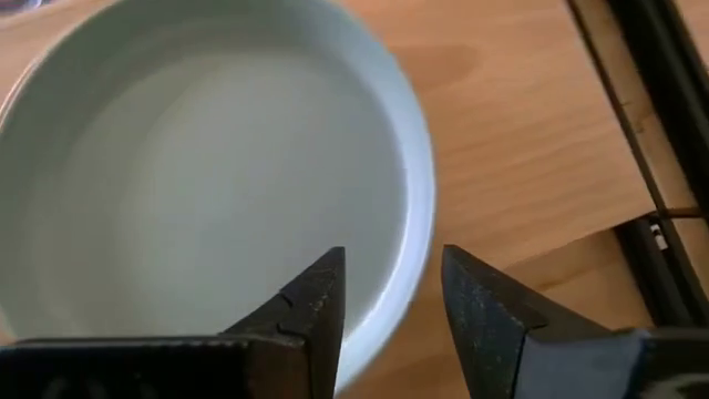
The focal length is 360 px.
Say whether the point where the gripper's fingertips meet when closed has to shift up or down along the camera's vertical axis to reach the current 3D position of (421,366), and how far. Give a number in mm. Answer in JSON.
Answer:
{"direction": "down", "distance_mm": 80}

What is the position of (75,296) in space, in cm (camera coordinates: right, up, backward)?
(-12.6, -4.2, -15.7)

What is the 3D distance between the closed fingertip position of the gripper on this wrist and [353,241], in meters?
0.06

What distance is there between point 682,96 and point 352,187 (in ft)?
0.68

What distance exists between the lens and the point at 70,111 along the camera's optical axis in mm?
161

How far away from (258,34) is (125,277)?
0.13m

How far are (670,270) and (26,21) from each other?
37.1cm

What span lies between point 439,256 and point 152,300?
0.445ft

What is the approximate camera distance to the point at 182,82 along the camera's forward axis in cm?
17.3

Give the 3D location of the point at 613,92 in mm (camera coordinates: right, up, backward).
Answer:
(160, 69, -227)

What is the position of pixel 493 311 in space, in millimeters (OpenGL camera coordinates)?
(26, -22, -71)

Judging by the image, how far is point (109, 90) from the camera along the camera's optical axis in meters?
0.17

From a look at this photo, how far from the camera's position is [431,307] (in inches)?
8.55

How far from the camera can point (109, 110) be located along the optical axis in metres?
0.17

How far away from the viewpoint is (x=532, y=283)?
219 millimetres

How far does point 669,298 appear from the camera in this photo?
201 mm

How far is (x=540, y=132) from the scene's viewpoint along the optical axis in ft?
0.58

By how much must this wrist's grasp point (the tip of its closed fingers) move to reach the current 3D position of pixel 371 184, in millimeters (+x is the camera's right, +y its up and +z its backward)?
(-6, 26, -59)

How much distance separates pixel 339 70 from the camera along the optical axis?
6.64 inches

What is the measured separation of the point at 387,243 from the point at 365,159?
1.59 inches

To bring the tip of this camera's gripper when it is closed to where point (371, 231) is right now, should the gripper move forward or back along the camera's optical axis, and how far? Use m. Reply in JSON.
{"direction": "forward", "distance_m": 0.057}

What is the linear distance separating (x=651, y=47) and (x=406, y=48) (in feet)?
0.54
